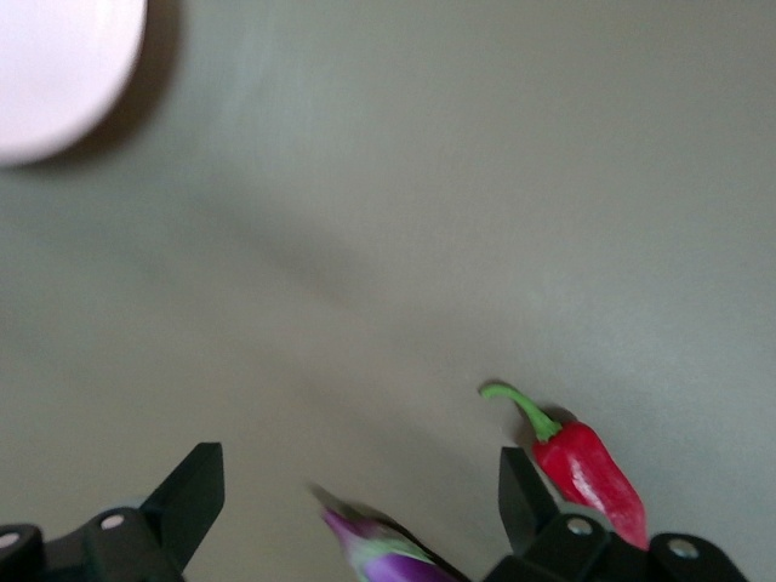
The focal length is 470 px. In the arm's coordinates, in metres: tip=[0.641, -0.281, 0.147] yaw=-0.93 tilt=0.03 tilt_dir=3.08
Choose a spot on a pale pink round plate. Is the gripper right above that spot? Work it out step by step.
Pale pink round plate: pixel (68, 51)
Going straight down, the gripper lands at: (381, 364)
Gap right in the picture ≈ -0.184 m
Gap up in the picture ≈ 0.201 m
Picture right, in the arm's axes = (cos(yaw), sin(yaw)) = (cos(-0.93), sin(-0.93)) = (0.598, -0.802)
Picture up, in the arm's axes = (-sin(yaw), cos(yaw)) = (0.802, 0.598)
Move = gap right * picture right + gap up * picture up = -0.184 * (0.598, -0.802) + 0.201 * (0.802, 0.598) = (0.051, 0.268) m
New position = tip + move = (0.641, -0.281) + (0.051, 0.268) = (0.692, -0.013) m
Distance to move = sqrt(0.051^2 + 0.268^2) = 0.273 m
Lined up (within 0.02 m)? 0.273 >= 0.02, so no
